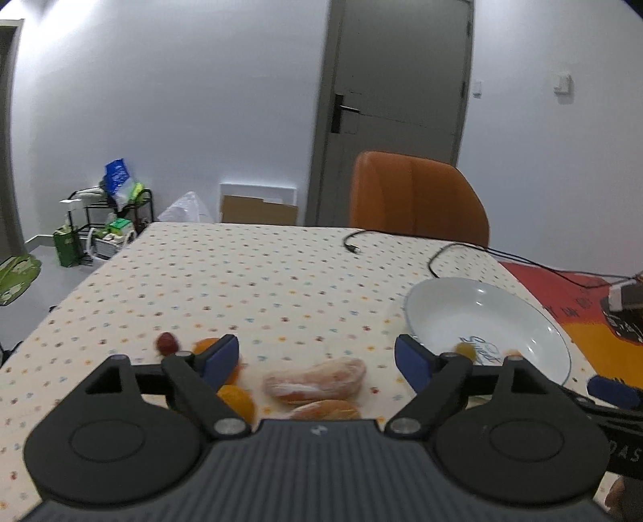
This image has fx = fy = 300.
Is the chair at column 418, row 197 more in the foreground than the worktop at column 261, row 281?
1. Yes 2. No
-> 2.
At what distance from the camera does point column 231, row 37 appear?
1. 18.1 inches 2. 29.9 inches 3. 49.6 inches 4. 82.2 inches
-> 3.
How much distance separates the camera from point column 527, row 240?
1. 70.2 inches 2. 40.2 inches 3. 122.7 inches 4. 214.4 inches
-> 2.
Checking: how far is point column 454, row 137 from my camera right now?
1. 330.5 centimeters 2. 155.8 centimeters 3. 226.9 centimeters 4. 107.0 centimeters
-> 2.
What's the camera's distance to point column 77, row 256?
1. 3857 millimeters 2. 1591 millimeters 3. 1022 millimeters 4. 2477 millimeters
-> 2.
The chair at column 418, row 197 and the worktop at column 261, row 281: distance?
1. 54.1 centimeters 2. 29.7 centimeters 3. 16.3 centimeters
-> 1.
